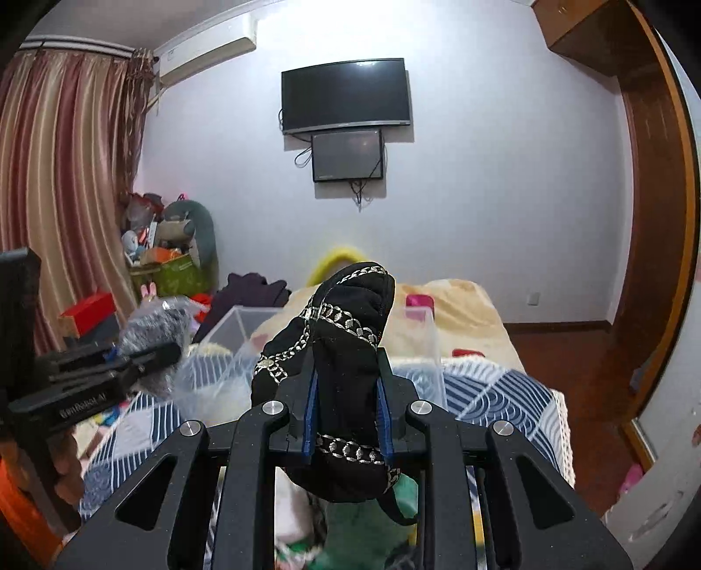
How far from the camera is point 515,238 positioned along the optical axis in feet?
4.513

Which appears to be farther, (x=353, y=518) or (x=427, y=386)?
(x=427, y=386)

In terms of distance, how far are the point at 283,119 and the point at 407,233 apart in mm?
988

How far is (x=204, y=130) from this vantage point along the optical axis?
1.444 meters

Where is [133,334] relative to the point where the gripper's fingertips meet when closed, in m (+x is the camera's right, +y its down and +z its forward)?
(-0.157, -0.005, 0.027)

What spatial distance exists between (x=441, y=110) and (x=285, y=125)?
0.896 meters

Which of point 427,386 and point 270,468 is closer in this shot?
point 270,468

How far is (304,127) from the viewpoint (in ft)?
4.315

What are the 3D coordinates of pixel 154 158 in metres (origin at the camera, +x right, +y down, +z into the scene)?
(-1.489, -1.047, 1.560)

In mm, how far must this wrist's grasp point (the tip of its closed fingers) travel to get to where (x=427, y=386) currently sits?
189

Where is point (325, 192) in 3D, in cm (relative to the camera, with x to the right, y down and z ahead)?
(-10.2, -57.4, 149.9)

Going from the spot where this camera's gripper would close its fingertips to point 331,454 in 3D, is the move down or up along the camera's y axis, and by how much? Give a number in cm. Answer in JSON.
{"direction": "down", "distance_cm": 2.2}

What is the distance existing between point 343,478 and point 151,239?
193.6cm

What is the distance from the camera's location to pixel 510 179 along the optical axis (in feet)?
4.127

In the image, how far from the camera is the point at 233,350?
32.9 cm

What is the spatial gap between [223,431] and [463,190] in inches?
62.46

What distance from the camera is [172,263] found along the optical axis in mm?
1395

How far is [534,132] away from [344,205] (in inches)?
50.86

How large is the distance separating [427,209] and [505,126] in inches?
29.04

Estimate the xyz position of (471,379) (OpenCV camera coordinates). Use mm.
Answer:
(142, 98, 266)

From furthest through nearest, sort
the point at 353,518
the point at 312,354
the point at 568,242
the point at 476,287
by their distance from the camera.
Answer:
the point at 568,242 → the point at 476,287 → the point at 353,518 → the point at 312,354

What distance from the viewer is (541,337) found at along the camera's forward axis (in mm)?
1492

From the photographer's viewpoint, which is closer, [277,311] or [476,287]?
[277,311]

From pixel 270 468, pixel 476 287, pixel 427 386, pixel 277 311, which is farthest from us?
pixel 476 287

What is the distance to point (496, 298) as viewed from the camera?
1.540 meters

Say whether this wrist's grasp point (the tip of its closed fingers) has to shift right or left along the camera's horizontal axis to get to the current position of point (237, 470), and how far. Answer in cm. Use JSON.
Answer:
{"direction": "left", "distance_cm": 2.6}

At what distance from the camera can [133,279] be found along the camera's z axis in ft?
4.584
